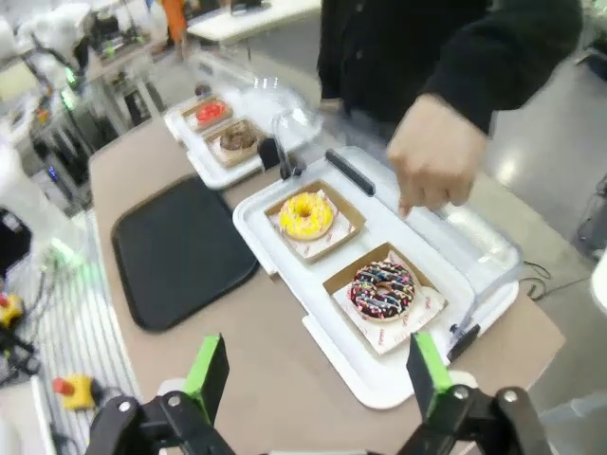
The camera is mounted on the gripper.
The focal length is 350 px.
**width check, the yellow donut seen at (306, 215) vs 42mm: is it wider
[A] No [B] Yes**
[B] Yes

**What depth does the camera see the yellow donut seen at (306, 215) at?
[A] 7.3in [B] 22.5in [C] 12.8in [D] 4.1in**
[B] 22.5in

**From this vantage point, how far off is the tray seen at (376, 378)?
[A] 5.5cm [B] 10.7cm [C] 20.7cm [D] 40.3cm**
[D] 40.3cm

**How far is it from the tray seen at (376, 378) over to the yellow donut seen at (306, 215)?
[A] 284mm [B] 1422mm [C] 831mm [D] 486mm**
[A] 284mm

